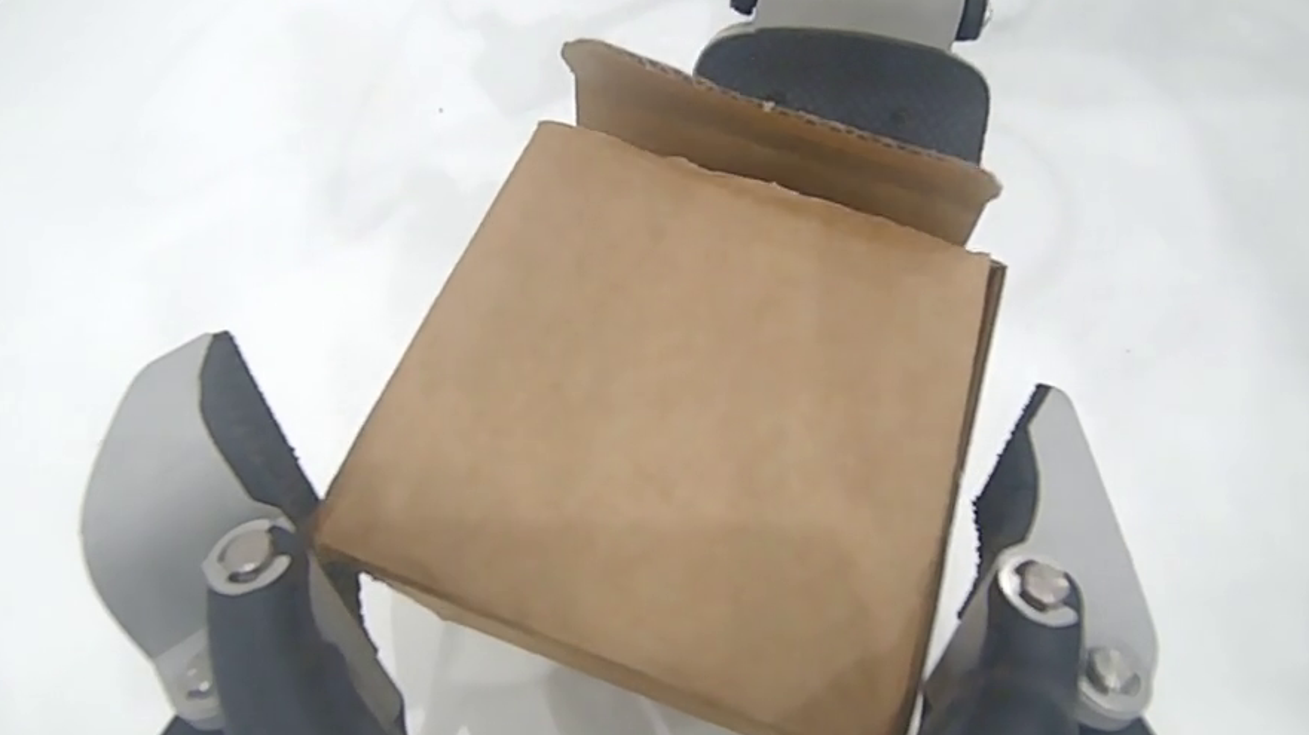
Any idea how wide the brown corrugated-cardboard carton is?
Options: 177 millimeters | 80 millimeters
Answer: 80 millimeters
